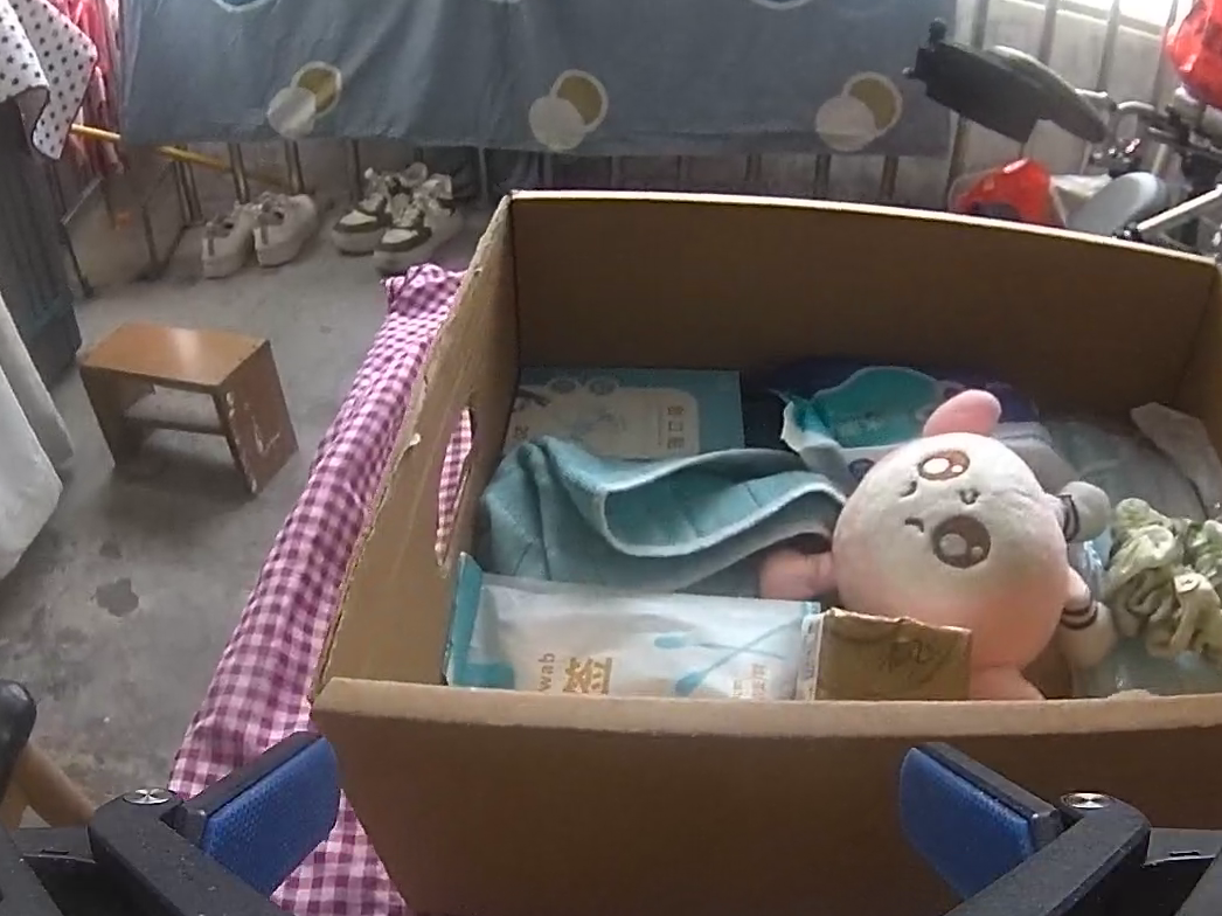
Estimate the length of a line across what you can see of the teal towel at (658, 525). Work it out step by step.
Actual size ≈ 5.0 cm
Endpoints: (655, 590), (662, 459)
Size in pixels = √((662 − 655)² + (590 − 459)²) = 131 px
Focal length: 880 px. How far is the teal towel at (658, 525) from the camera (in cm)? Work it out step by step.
Depth = focal length × actual size ÷ size in pixels = 880 × 5.0 ÷ 131 = 33.6 cm
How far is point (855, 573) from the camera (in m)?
0.302
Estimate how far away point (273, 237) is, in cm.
160.6
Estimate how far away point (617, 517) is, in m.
0.325
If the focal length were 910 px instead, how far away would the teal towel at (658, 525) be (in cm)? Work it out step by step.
Depth = focal length × actual size ÷ size in pixels = 910 × 5.0 ÷ 131 = 34.7 cm
